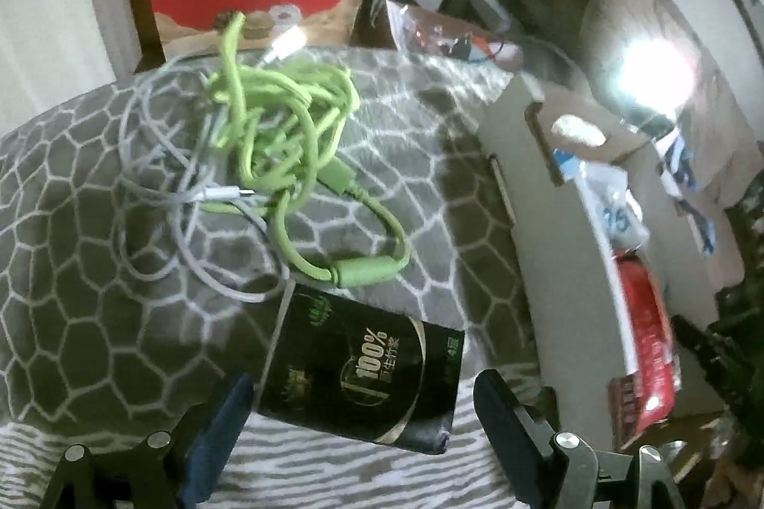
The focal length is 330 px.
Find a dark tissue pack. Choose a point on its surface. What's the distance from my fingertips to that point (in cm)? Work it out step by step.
Where the fingertips would meet: at (361, 372), depth ~ 13.1 cm
Dark tissue pack: at (348, 369), depth ~ 11.6 cm
Ahead = object depth - fingertip depth = 11.6 - 13.1 = -1.5 cm
Right of the fingertips ~ -0.4 cm
Down from the fingertips ~ -0.5 cm
Distance = sqrt(ahead**2 + right**2 + down**2) = sqrt((-1.5)**2 + (-0.4)**2 + (-0.5)**2) = 1.6 cm
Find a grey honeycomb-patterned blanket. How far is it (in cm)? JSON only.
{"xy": [331, 505], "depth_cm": 12.4}
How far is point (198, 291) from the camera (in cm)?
14.0
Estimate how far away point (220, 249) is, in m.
0.148
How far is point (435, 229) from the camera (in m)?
0.175
